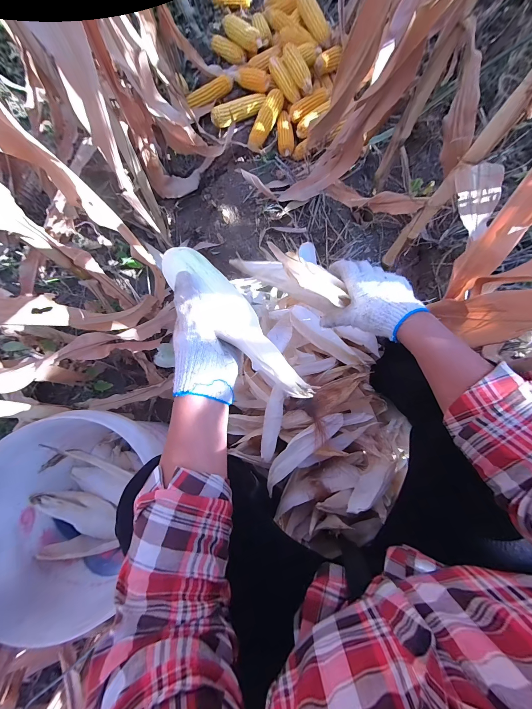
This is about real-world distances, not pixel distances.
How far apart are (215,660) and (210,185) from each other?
43.08 inches

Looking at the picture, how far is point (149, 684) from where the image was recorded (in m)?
0.181

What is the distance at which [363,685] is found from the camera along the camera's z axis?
0.173 meters

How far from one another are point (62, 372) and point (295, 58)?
1.140 metres

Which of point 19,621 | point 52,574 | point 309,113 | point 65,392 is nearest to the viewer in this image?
point 19,621

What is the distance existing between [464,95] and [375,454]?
2.533 ft

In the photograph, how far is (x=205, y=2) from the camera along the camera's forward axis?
1058 millimetres

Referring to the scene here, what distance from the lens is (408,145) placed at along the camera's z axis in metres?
0.970

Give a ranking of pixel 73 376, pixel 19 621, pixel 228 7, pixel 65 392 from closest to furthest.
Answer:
pixel 19 621, pixel 73 376, pixel 65 392, pixel 228 7

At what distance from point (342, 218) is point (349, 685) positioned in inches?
38.69

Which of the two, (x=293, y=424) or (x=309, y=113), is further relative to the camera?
(x=309, y=113)

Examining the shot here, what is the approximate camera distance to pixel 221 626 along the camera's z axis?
23.2 centimetres

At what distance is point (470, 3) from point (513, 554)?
0.833 meters

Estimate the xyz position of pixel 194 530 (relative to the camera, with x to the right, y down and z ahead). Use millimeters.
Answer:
(-65, 160, 242)

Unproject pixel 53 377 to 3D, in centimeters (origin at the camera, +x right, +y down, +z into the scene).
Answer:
(-47.7, 5.2, 59.9)

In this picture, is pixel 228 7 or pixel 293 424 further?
pixel 228 7

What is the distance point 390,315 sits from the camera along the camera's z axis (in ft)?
1.073

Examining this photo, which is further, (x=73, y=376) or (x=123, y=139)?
(x=73, y=376)

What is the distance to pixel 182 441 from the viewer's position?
0.259 metres

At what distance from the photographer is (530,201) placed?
36.2 centimetres

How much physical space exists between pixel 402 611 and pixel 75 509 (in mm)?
626

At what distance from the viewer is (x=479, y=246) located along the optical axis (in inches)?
17.10

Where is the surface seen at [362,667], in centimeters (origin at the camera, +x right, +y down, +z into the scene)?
(6.7, 21.7, 18.4)
